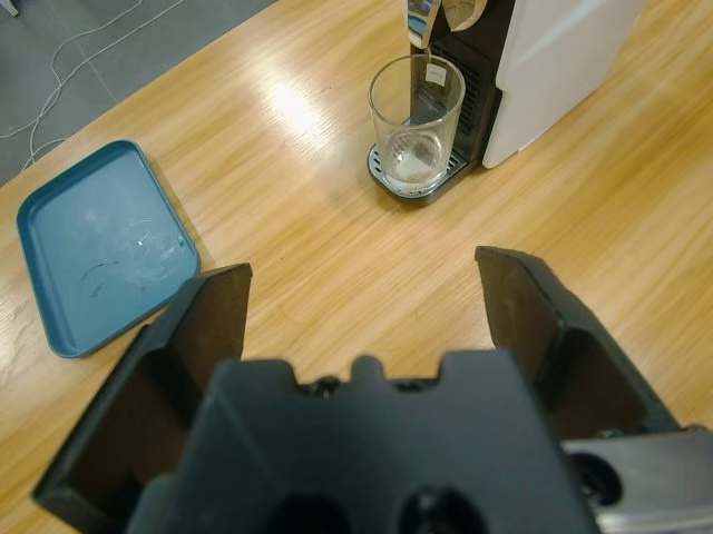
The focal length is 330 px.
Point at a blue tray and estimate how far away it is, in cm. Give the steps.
Location: (109, 250)
Endpoints: (33, 285), (171, 208)
Apparent size = √((171 − 33)² + (285 − 208)²) = 158 px
Real size ≈ 17.0 cm
Distance from the camera = focal length × real size ÷ apparent size = 330 × 17.0 ÷ 158 = 35.5 cm
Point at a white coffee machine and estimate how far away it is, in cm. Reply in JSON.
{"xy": [530, 58], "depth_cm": 23.2}
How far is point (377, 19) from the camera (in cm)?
44.0
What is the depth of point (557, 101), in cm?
31.5
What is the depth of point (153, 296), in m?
0.338
